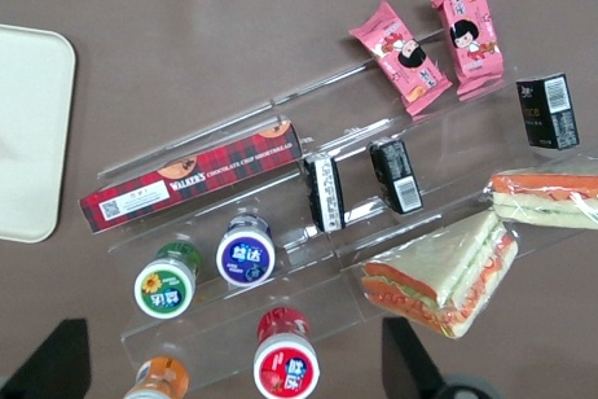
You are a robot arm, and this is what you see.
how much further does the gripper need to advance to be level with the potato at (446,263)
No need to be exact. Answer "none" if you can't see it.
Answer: none
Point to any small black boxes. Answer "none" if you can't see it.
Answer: (548,110)
